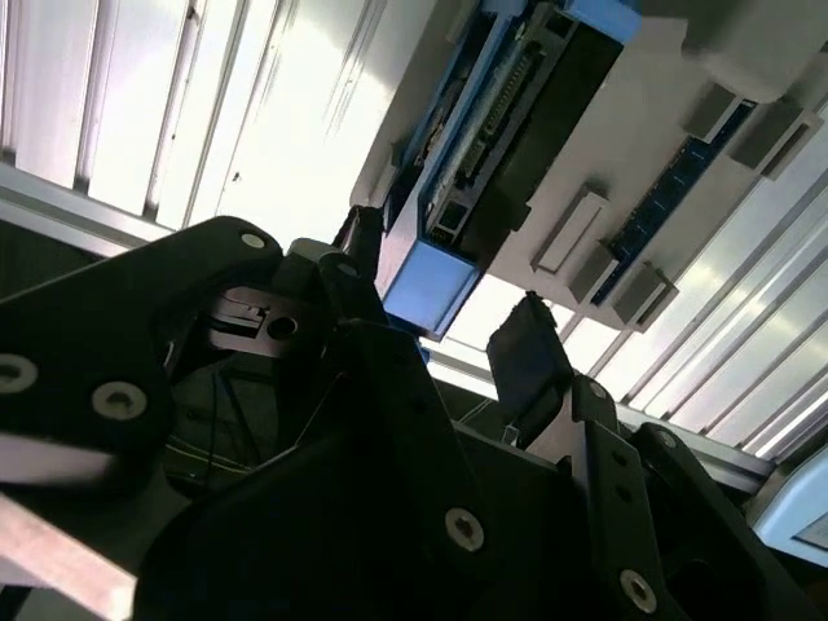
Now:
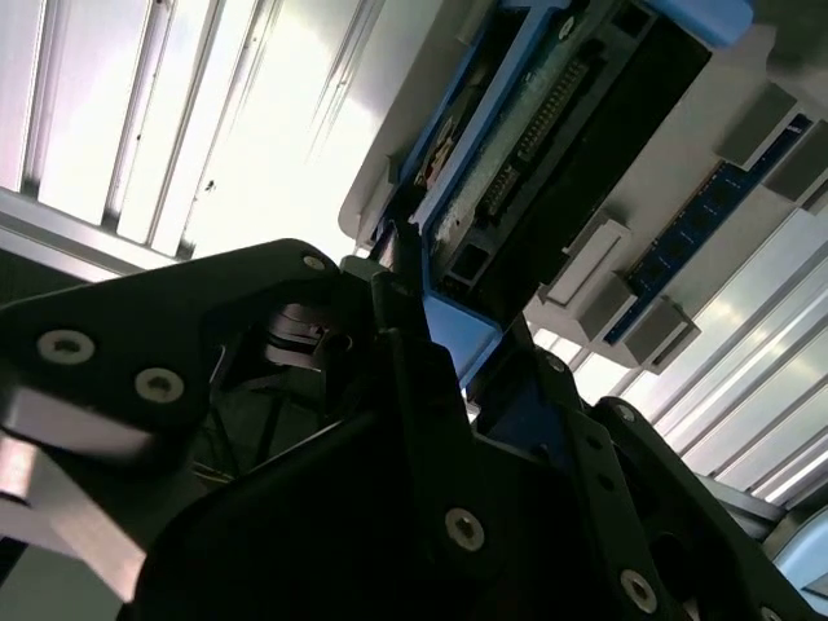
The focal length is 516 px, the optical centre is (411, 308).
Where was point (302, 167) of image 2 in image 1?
[316, 157]
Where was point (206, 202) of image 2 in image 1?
[233, 192]
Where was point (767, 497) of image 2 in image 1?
[757, 452]
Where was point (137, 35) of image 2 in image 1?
[173, 47]
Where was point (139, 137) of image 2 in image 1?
[173, 137]
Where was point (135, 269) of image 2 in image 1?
hidden
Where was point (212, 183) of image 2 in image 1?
[238, 174]
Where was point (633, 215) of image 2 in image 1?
[612, 188]
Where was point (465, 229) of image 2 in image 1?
[448, 190]
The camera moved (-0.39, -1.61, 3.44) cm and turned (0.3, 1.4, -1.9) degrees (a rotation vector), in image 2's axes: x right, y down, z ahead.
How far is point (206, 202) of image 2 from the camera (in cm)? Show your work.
In image 1: (233, 192)
Lens distortion: small
Without the rotation = (233, 192) rotated by (-0.3, -1.4, 1.9) degrees = (223, 188)
Shift in x = 223 - 206 = 17 px
Pixels from centre = 223 - 411 = -188 px
Depth = (focal length × move right - pixels from centre × move ahead) / shift = (516 × (-0.39) - (-188) × 3.44) / 17 = (-201.24 - (-646.72)) / 17 = 445.48 / 17 = 26.2 cm
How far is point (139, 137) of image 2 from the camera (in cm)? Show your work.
In image 1: (173, 137)
Lens distortion: small
Without the rotation = (173, 137) rotated by (-0.3, -1.4, 1.9) degrees = (164, 130)
Shift in x = 164 - 139 = 25 px
Pixels from centre = 164 - 411 = -247 px
Depth = (focal length × move right - pixels from centre × move ahead) / shift = (516 × (-0.39) - (-247) × 3.44) / 25 = (-201.24 - (-849.68)) / 25 = 648.44 / 25 = 25.9 cm
